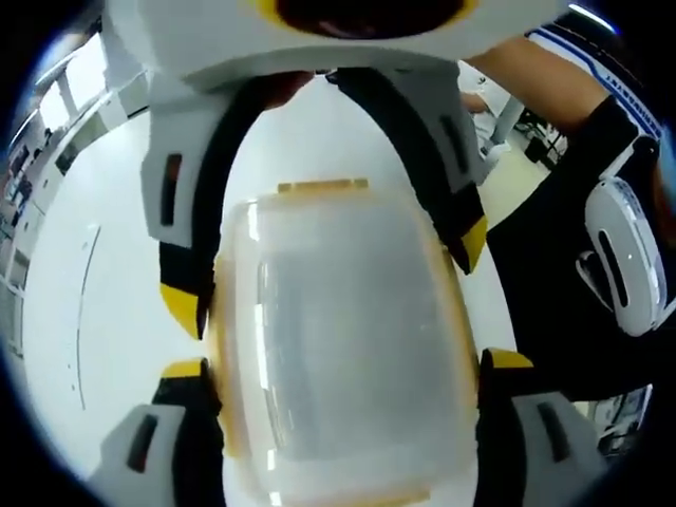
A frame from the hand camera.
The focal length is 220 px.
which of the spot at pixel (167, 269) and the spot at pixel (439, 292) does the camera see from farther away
spot at pixel (439, 292)
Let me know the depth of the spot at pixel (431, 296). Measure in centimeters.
19.6
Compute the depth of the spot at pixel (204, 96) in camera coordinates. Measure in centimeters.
4.1
